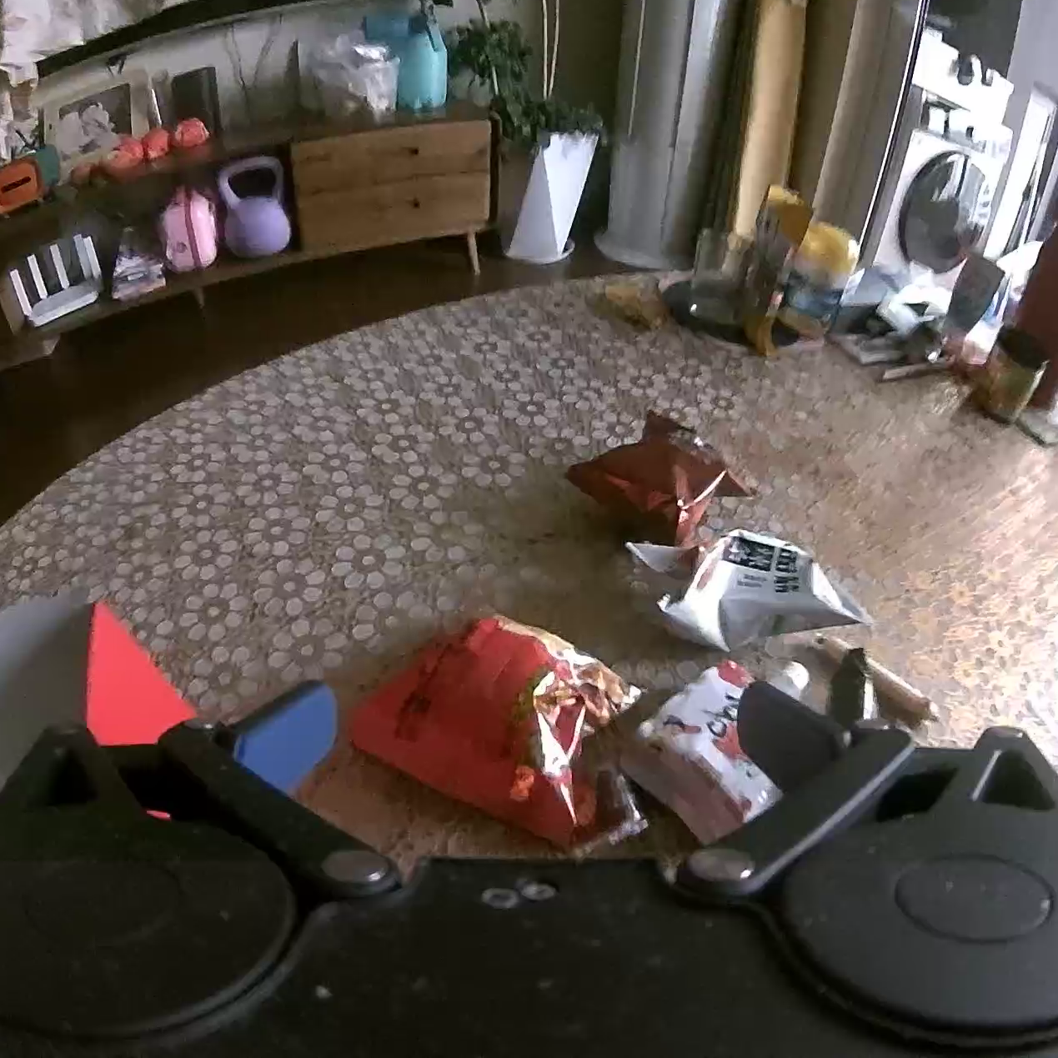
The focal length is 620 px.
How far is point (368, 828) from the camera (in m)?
0.252
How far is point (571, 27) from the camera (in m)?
1.260
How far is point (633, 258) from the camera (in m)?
1.696
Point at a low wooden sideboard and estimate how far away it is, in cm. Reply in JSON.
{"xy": [398, 179], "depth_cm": 131.8}
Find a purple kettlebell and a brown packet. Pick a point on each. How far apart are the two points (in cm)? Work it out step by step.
Purple kettlebell: pixel (254, 224), depth: about 125.4 cm
Brown packet: pixel (662, 480), depth: about 34.3 cm
Offset across the image: about 106.6 cm
Depth offset = 125.4 - 34.3 = 91.1 cm
Straight-line distance = sqrt(offset across the image^2 + depth offset^2) = sqrt(106.6^2 + 91.1^2) = 140.2 cm
